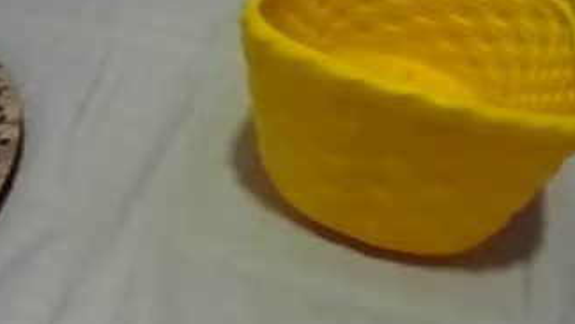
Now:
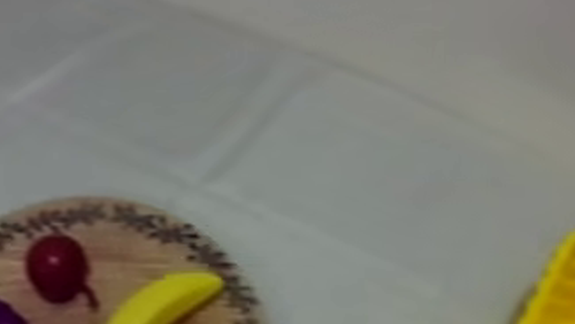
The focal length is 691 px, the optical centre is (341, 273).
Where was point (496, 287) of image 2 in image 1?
hidden
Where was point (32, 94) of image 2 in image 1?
out of view
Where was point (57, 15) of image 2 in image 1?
out of view
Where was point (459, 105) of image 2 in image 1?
out of view
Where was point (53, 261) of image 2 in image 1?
out of view
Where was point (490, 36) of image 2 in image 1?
out of view
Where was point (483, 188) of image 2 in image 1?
out of view
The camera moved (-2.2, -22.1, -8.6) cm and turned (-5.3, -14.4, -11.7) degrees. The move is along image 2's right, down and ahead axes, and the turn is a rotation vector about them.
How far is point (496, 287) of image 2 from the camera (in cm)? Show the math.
Same point in image 1: hidden, so can't triangulate
Estimated depth ≈ 54.1 cm
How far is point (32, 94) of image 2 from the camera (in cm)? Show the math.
Same point in image 1: out of view, so can't triangulate
Estimated depth ≈ 60.2 cm
